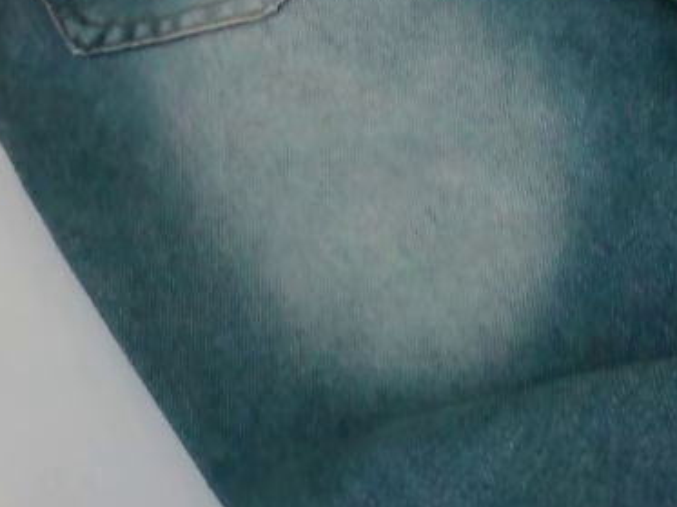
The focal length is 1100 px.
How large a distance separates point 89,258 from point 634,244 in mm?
148

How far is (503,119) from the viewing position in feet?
0.909

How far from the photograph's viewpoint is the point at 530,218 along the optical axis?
264 millimetres

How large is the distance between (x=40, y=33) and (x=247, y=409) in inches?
5.72

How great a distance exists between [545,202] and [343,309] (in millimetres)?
56

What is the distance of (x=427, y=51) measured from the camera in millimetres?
294

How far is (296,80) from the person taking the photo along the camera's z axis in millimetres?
307

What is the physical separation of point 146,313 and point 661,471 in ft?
0.467

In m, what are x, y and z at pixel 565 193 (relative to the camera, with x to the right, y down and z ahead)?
(0.054, -0.014, 0.263)

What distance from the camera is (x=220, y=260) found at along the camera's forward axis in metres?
0.293

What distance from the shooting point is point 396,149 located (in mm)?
286

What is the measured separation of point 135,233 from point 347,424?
88 mm

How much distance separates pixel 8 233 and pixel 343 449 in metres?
0.133

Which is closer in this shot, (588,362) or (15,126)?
(588,362)

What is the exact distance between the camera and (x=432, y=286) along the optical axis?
267 mm

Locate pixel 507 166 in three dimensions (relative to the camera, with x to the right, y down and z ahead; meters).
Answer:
(0.042, -0.022, 0.272)

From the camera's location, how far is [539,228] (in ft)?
0.859

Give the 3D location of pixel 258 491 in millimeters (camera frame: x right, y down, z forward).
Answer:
(-19, 56, 258)

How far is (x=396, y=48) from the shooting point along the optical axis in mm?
298
